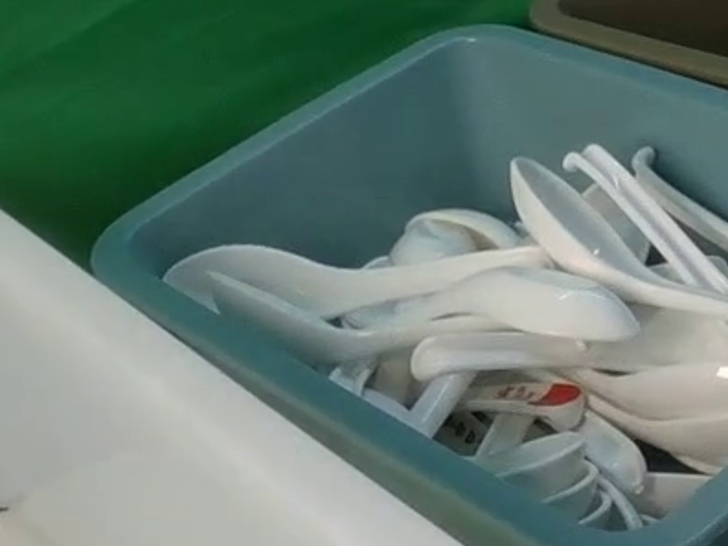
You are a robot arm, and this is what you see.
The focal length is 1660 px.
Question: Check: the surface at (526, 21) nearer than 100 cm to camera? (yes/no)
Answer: Yes

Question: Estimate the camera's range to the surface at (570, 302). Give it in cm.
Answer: About 60.3 cm

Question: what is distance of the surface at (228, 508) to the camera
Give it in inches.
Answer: About 18.8 in

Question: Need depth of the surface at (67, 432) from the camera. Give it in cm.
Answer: About 57.5 cm

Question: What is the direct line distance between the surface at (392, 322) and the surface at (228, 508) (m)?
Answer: About 0.181 m

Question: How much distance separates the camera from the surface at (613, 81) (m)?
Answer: About 0.710 m

